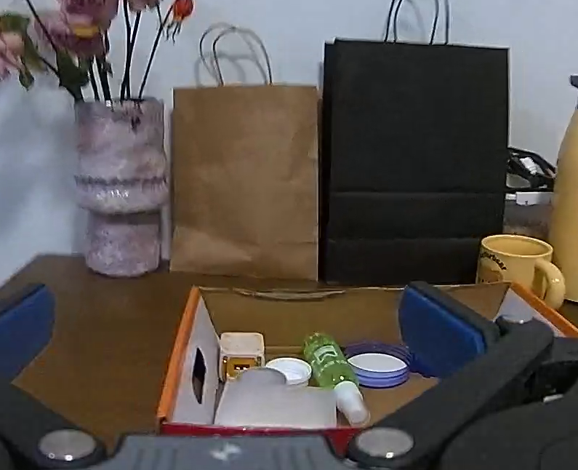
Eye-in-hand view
<question>is the spot at (33,156) further away than 49 cm from cam
(yes/no)</question>
<answer>Yes</answer>
<question>is the spot at (257,278) further away than 200 cm from cam
(yes/no)</question>
<answer>No</answer>
<question>is the spot at (227,102) further away than 100 cm from cam
(yes/no)</question>
<answer>No</answer>
<question>is the spot at (471,341) further away than 7 cm from cam
(yes/no)</question>
<answer>Yes</answer>
<question>is the spot at (478,287) further away than 30 cm from cam
(yes/no)</question>
<answer>Yes</answer>
<question>is the spot at (416,209) further away than 30 cm from cam
(yes/no)</question>
<answer>Yes</answer>
<question>how far apart the spot at (416,209) and the spot at (253,158)
Use cm. A rough figure will do. Leave out the unit.</question>
<answer>23</answer>
<question>How far back from the lens is the spot at (253,158)? Use cm. A rough figure will do. Leave out the unit.</question>
<answer>74</answer>
